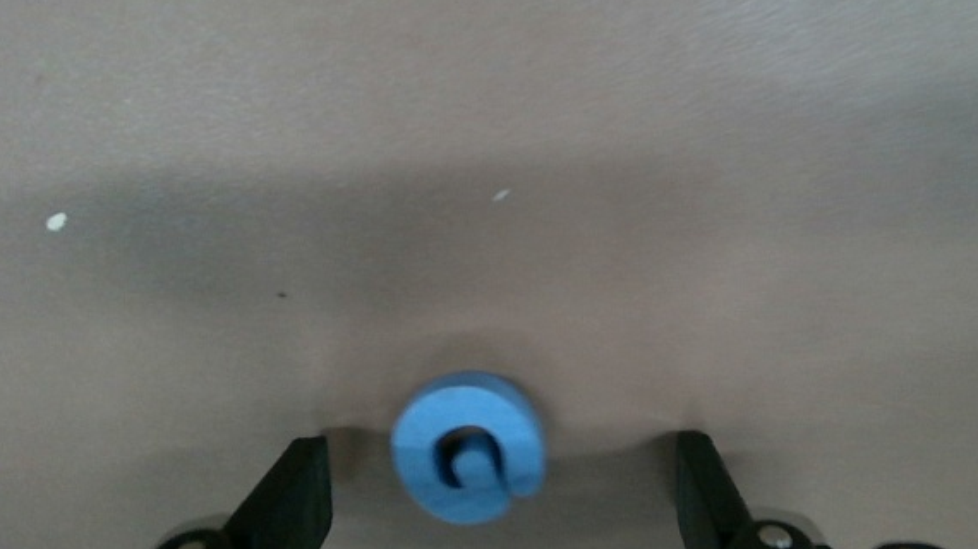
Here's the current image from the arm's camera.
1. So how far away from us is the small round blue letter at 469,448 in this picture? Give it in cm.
about 14.3 centimeters
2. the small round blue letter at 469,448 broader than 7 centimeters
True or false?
false
